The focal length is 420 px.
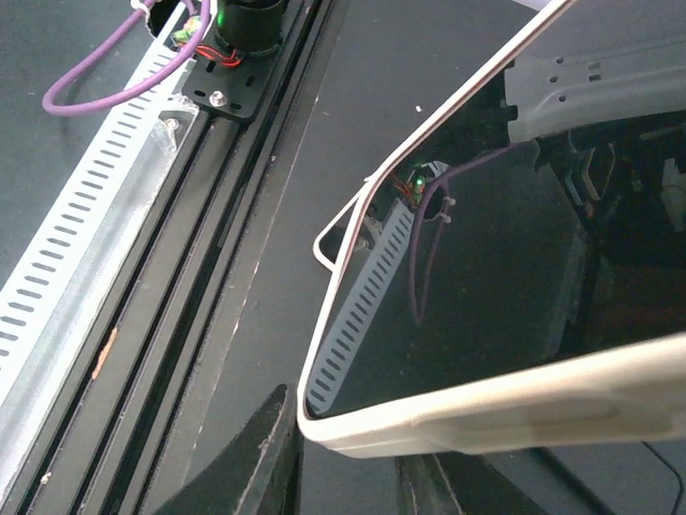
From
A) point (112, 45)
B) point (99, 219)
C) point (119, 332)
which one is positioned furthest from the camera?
point (112, 45)

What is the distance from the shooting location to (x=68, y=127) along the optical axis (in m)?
0.366

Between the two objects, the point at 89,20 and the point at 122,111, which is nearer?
the point at 122,111

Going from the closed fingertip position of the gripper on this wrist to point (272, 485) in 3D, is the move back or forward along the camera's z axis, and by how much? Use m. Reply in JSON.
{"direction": "back", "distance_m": 0.033}

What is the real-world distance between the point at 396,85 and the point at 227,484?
1.564 ft

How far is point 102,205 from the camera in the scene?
1.144ft

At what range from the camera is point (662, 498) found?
354mm

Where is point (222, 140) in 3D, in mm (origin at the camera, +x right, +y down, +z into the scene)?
(-110, -112, 395)

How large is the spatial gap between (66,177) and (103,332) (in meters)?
0.138

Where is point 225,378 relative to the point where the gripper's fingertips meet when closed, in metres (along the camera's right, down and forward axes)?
(-0.090, 0.059, 0.227)

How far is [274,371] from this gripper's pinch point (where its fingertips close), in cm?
24.9

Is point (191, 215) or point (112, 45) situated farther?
point (112, 45)

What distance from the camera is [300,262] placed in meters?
0.369

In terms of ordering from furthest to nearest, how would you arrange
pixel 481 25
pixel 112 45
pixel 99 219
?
pixel 481 25 → pixel 112 45 → pixel 99 219

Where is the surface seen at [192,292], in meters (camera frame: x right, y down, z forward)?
(-0.120, 0.027, 0.343)

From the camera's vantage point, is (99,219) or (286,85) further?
(286,85)

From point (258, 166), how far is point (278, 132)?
45 mm

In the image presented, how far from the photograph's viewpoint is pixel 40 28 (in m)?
0.394

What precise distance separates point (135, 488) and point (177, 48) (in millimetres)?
396

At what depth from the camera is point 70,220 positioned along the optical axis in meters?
0.339

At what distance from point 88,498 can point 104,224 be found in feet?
0.661

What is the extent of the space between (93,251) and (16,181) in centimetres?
8.8

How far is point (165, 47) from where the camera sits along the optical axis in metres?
0.416

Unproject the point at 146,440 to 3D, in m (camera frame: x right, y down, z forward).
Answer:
(-0.138, 0.130, 0.298)

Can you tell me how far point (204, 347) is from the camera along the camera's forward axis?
33.1cm

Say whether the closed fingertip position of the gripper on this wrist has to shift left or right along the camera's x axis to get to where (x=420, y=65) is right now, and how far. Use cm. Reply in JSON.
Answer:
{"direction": "right", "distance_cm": 9.3}

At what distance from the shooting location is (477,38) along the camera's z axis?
0.527 metres
